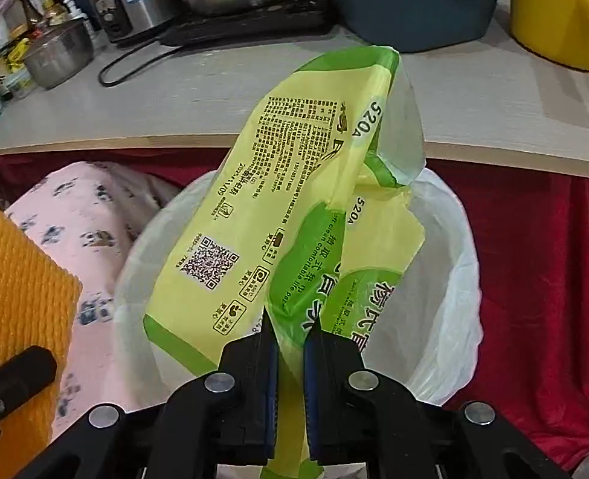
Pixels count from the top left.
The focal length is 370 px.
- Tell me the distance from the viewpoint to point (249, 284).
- Estimated at 15.0 centimetres.
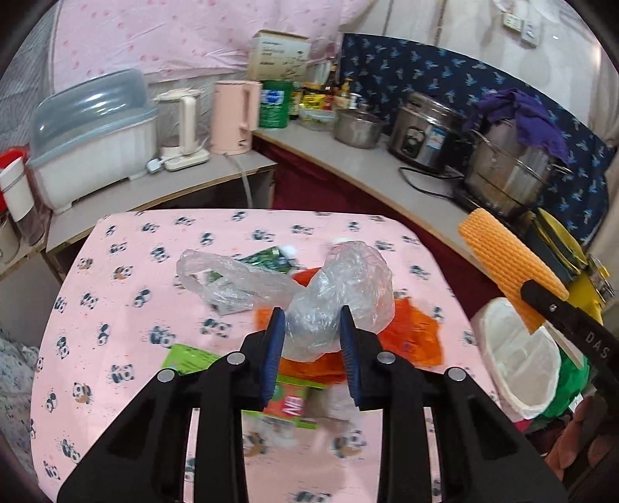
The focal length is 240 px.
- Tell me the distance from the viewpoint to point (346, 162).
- Estimated at 63.9 centimetres.
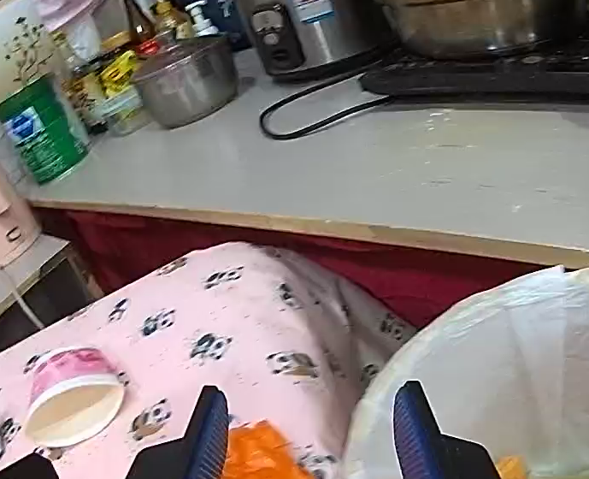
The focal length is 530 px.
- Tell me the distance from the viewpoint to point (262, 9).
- Estimated at 74.1 centimetres.
